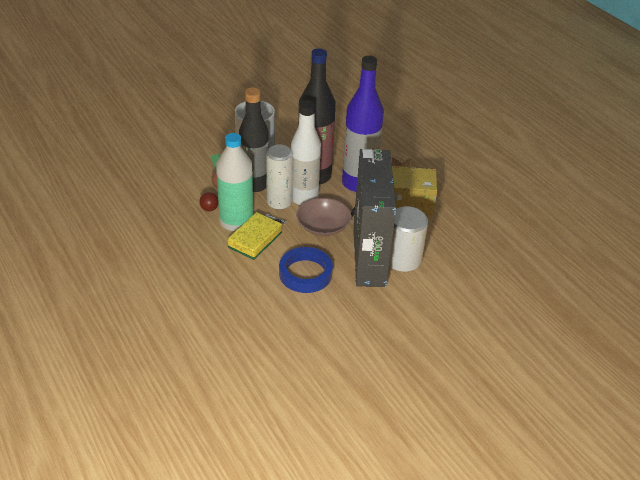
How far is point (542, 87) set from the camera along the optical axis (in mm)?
2158

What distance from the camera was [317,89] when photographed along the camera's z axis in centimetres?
168.9

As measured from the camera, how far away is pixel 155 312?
5.037 ft

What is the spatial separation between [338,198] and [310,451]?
24.89 inches

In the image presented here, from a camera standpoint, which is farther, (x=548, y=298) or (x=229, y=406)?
(x=548, y=298)

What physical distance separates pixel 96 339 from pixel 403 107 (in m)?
0.972

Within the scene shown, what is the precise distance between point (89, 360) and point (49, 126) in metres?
0.728

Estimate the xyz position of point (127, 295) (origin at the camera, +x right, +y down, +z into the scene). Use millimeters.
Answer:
(-357, 103, 1564)

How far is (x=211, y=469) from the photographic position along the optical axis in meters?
1.298

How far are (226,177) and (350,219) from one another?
26.6cm

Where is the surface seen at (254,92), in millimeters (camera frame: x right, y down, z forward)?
(-129, -291, 1667)

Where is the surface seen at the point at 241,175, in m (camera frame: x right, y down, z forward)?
(-0.150, -0.124, 1.617)

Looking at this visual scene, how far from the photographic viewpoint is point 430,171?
176.8 centimetres

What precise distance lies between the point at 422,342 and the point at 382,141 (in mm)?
612

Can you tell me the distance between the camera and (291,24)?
2358 millimetres

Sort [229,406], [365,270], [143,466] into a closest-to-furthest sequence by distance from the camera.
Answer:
[143,466] < [229,406] < [365,270]

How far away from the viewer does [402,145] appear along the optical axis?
1.948 m

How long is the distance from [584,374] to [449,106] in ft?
2.767

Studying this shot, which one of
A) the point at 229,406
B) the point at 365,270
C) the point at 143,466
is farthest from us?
the point at 365,270

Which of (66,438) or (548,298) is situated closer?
(66,438)

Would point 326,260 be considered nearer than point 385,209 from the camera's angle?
No

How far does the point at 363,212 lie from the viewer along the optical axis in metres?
1.479

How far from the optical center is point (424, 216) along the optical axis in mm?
1592
